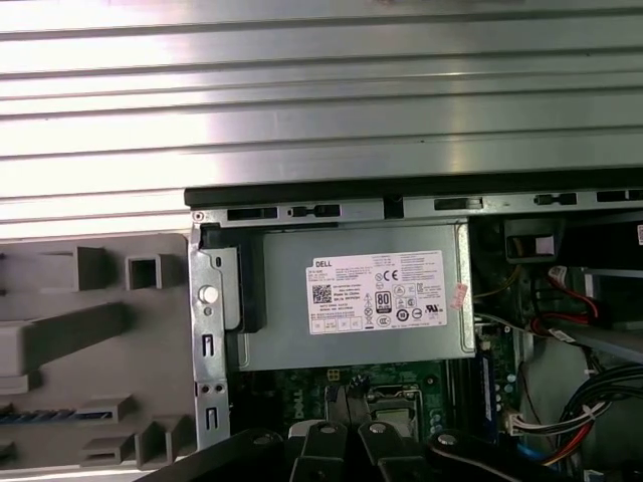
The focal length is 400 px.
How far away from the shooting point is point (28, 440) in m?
0.363

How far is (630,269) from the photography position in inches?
9.78

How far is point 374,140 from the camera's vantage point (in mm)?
386

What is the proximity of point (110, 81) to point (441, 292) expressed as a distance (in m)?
0.366

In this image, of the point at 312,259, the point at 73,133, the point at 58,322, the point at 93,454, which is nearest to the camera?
the point at 312,259

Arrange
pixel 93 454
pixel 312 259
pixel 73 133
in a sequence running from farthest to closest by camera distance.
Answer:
pixel 73 133
pixel 93 454
pixel 312 259

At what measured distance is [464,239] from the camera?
0.737 feet

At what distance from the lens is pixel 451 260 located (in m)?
0.224

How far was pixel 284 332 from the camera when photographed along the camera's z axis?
8.69 inches

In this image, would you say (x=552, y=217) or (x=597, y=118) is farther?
(x=597, y=118)

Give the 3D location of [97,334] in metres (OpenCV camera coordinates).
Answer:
(-0.186, 0.074, 0.327)

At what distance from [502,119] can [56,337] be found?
42.3cm

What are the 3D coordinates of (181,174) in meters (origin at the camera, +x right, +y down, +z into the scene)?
(-0.135, -0.068, 0.380)

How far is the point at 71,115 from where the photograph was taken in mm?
380

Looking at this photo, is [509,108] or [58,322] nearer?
[58,322]

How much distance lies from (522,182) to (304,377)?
0.804 feet

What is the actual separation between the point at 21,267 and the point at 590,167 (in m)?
0.555

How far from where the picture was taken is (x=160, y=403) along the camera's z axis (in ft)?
1.204

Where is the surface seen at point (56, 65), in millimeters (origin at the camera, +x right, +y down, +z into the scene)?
(-257, -174, 381)

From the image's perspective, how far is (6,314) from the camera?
366 mm

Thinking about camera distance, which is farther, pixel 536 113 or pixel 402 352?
pixel 536 113

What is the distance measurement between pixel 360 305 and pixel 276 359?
0.055 meters

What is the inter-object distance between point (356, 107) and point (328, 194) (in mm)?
207
